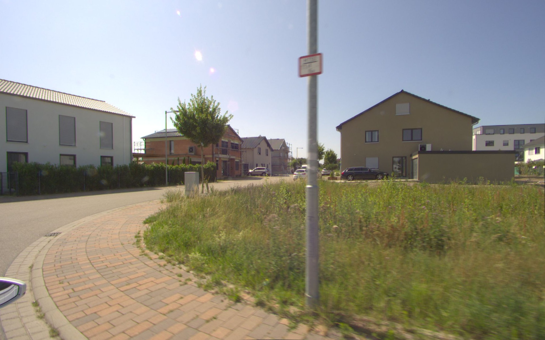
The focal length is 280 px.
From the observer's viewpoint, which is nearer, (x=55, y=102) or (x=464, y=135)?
(x=55, y=102)

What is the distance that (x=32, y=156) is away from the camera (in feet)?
60.6

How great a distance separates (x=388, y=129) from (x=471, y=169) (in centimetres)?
947

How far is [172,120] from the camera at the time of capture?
1649 centimetres

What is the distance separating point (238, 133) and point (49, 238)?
37.9 metres

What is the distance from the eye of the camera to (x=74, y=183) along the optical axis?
18148 millimetres

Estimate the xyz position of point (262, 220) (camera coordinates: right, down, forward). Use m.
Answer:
(-0.30, 1.20, 7.65)

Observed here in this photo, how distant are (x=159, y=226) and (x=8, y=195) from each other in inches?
582

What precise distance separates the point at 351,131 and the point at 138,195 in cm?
2355

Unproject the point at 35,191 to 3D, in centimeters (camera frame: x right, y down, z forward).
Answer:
(-1390, 93, 1630)

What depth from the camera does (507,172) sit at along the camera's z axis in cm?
2230

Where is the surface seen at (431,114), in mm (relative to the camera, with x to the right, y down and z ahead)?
(16580, -6078, 29213)

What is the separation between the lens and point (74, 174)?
18.2 meters

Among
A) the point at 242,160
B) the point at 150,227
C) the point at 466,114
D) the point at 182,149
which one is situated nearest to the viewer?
the point at 150,227

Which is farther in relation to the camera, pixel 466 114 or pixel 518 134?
pixel 518 134

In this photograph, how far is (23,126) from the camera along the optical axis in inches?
711

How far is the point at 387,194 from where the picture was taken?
1260 centimetres

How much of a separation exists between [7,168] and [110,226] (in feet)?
49.7

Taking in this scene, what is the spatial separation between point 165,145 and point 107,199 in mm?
27552

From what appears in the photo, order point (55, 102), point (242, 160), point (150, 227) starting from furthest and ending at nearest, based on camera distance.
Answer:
1. point (242, 160)
2. point (55, 102)
3. point (150, 227)

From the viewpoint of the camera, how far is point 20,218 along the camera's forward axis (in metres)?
9.32

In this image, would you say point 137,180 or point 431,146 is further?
point 431,146

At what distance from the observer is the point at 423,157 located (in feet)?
80.5
